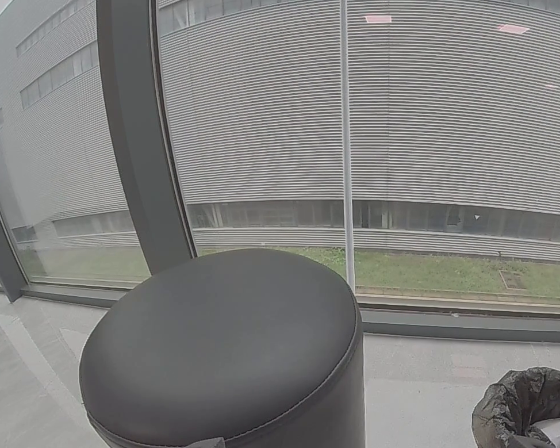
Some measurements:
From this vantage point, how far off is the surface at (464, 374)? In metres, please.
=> It's about 0.617 metres away.
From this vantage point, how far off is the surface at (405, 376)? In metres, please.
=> It's about 0.662 metres away.
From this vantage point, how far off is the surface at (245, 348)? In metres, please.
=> It's about 0.247 metres away.
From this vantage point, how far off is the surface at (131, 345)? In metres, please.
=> It's about 0.275 metres away.
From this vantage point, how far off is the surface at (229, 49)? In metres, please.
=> It's about 0.800 metres away.
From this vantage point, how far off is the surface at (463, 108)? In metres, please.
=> It's about 0.633 metres away.
